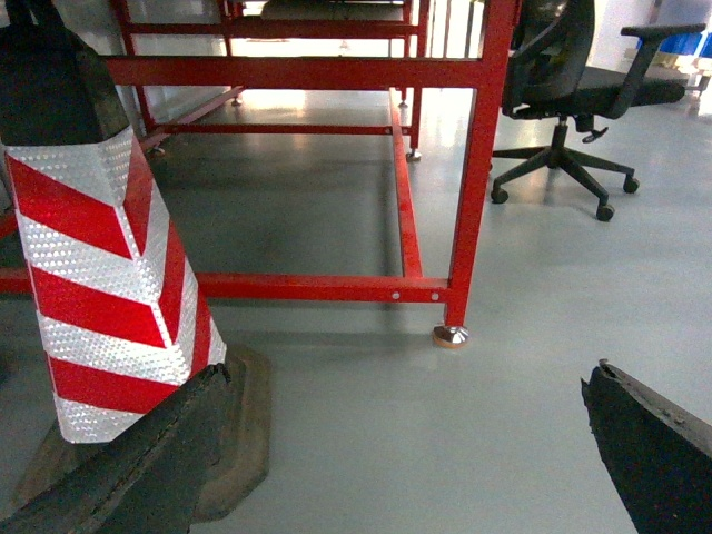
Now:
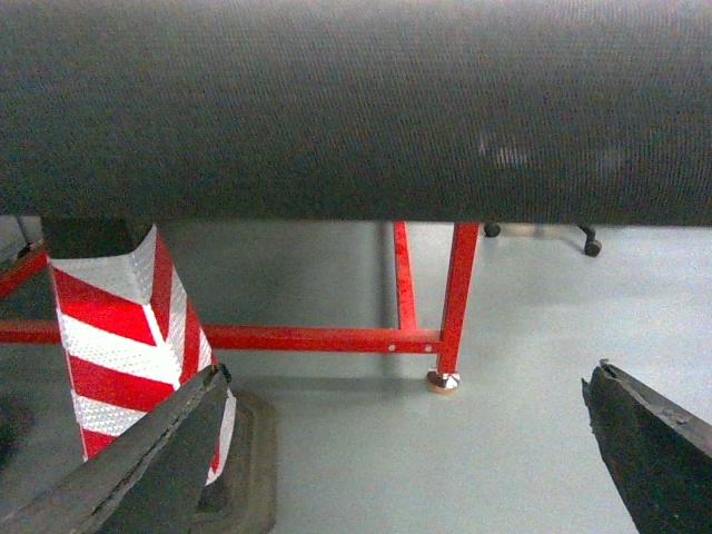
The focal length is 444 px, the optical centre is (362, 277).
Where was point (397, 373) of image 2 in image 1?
[401, 327]
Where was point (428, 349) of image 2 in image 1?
[435, 298]
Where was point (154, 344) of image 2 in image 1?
[128, 256]
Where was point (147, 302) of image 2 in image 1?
[120, 204]
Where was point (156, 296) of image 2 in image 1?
[131, 201]
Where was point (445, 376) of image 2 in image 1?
[453, 330]
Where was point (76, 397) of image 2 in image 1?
[42, 319]
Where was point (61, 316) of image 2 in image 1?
[19, 214]
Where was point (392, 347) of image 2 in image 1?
[396, 295]
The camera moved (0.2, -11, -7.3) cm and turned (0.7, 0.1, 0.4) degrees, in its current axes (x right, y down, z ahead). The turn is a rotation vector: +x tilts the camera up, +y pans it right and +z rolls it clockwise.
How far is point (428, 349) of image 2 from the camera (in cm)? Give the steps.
In image 1: (435, 298)
Lens distortion: small
With the camera's turn undone = (435, 298) rotated by (-0.7, -0.1, -0.4) degrees = (434, 303)
Disparity in y = 303 - 349 = -46 px
Pixels from centre = 303 - 277 = 26 px
Depth = (focal length × move down - pixels from centre × move ahead) / disparity = (444 × (-11) - 26 × (-7.3)) / (-46) = (-4884 - (-189.8)) / (-46) = -4694.2 / (-46) = 102.0 cm
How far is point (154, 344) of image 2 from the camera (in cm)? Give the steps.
In image 1: (128, 256)
Lens distortion: small
With the camera's turn undone = (128, 256) rotated by (-0.7, -0.1, -0.4) degrees = (127, 263)
Disparity in y = 263 - 344 = -81 px
Pixels from centre = 263 - 277 = -14 px
Depth = (focal length × move down - pixels from centre × move ahead) / disparity = (444 × (-11) - (-14) × (-7.3)) / (-81) = (-4884 - 102.2) / (-81) = -4986.2 / (-81) = 61.6 cm
